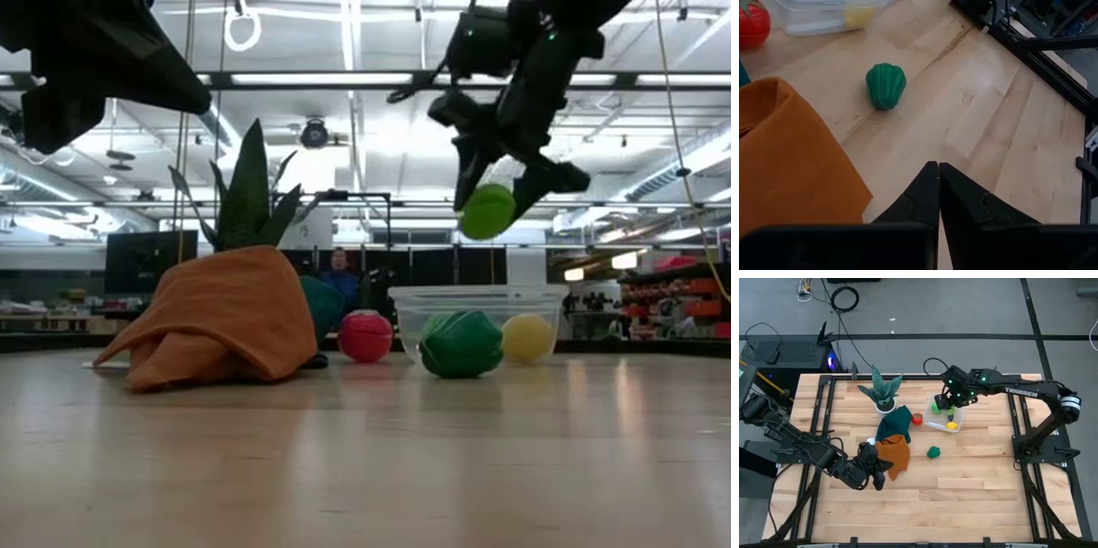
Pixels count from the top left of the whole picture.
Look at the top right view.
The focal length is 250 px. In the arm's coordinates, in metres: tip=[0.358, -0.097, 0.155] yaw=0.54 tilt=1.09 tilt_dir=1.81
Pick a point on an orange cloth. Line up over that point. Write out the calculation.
Orange cloth: pixel (751, 162)
Where the gripper would land: (840, 249)
Gap right in the picture: about -0.080 m
Gap up in the picture: about 0.026 m
Picture right, in the arm's axes = (cos(yaw), sin(yaw)) = (cos(0.54), sin(0.54)) = (0.858, 0.514)
Picture up, in the arm's axes = (-sin(yaw), cos(yaw)) = (-0.514, 0.858)
Move = gap right * picture right + gap up * picture up = -0.080 * (0.858, 0.514) + 0.026 * (-0.514, 0.858) = (-0.082, -0.019) m
New position = tip + move = (0.358, -0.097) + (-0.082, -0.019) = (0.276, -0.116) m
Length of the move = sqrt((-0.082)^2 + (-0.019)^2) = 0.084 m
Lined up already (within 0.02 m)? 0.084 >= 0.02, so no
